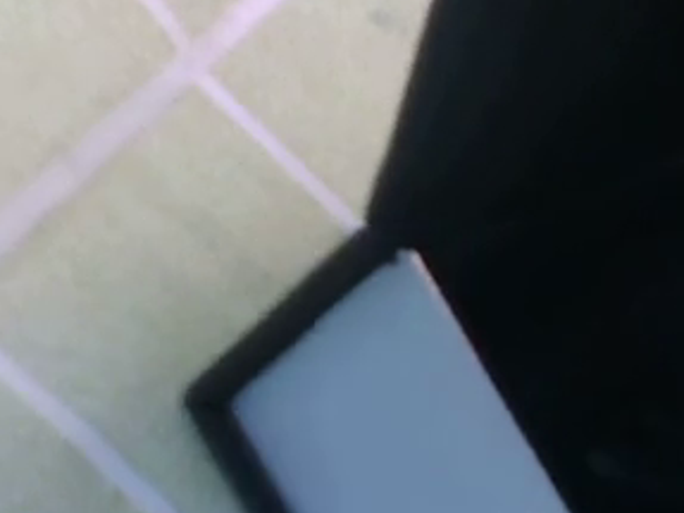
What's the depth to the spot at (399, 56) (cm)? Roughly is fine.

19 cm

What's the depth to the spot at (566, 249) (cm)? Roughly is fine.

15 cm

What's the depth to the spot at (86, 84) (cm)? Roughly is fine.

15 cm

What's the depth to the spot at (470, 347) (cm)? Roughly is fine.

12 cm

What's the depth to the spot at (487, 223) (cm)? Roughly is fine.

13 cm

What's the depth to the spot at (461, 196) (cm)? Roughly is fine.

13 cm

